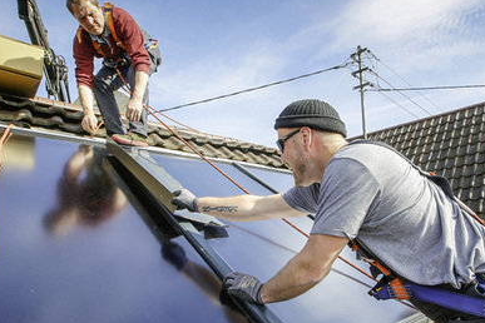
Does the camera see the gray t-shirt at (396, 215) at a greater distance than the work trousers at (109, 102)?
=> No.
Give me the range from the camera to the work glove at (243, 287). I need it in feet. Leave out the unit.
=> 4.5
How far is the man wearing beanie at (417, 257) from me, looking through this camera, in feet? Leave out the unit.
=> 4.4
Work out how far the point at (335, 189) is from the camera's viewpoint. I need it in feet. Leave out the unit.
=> 4.2
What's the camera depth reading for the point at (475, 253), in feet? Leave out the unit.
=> 4.3
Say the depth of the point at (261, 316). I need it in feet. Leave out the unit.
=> 4.3
